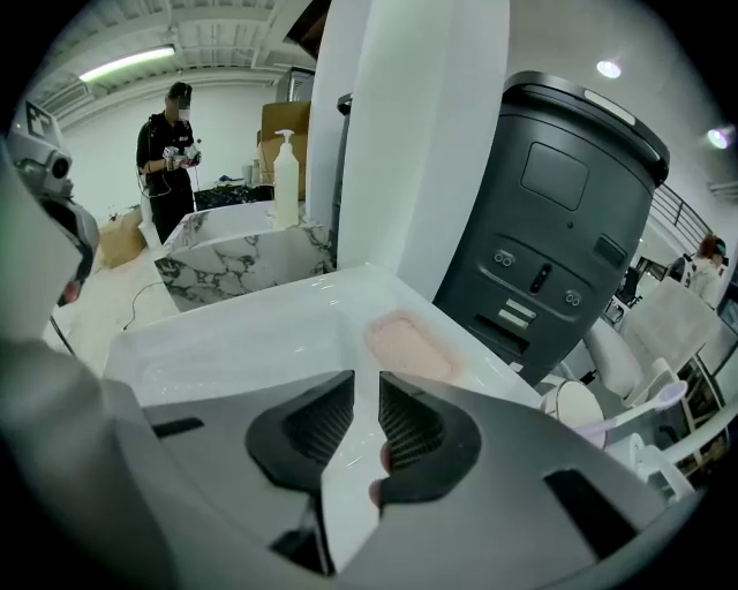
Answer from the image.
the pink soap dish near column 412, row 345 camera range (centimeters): 22
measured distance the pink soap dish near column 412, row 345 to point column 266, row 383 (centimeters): 19
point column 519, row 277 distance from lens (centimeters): 39
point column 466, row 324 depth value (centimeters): 54
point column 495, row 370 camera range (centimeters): 18
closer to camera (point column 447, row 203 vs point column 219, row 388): point column 219, row 388
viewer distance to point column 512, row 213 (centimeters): 35
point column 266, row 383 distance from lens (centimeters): 17
